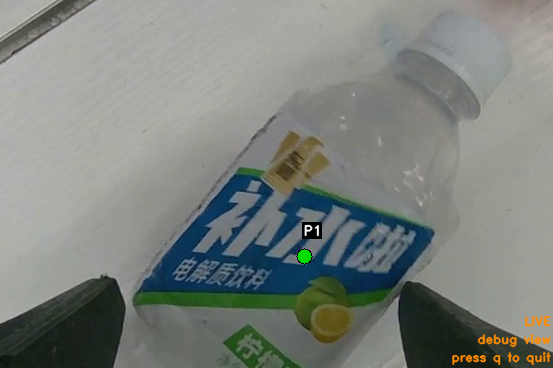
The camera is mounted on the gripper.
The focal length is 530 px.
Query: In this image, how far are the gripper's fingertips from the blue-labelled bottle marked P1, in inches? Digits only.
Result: 0.7
